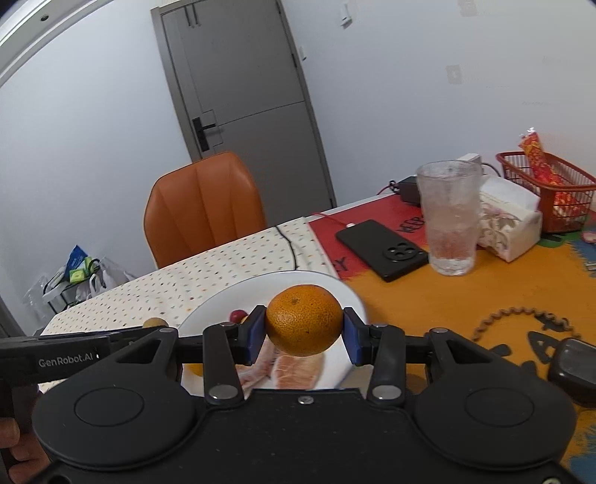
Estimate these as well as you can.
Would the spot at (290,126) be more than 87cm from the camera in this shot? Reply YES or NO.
YES
